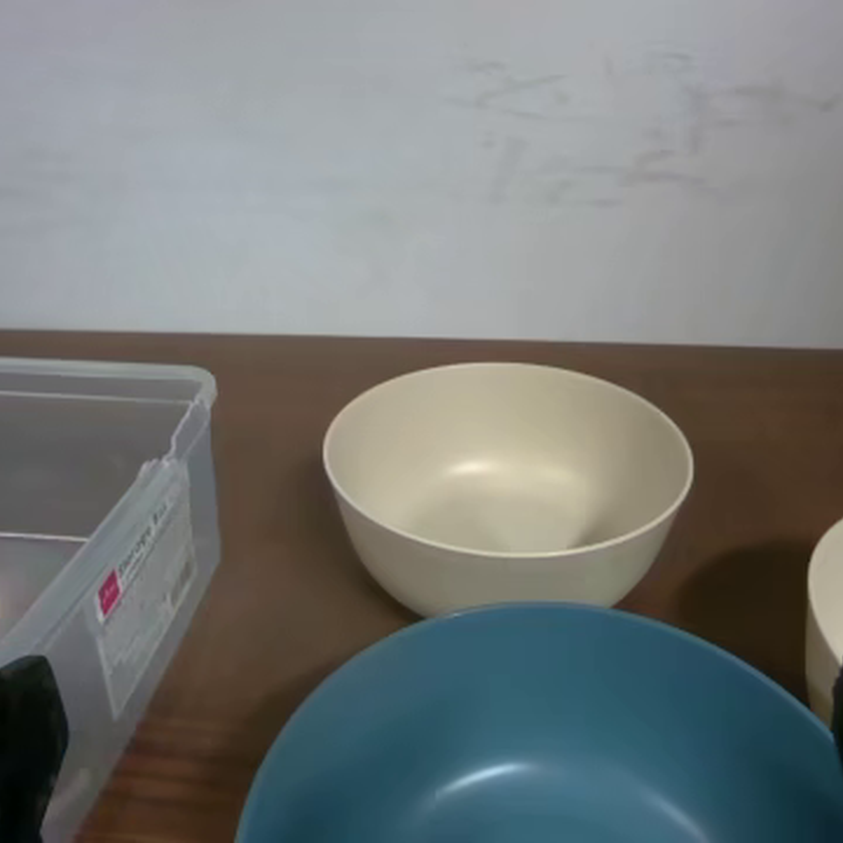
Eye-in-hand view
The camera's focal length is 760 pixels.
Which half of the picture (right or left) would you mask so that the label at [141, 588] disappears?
left
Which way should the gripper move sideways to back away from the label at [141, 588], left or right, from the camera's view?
right
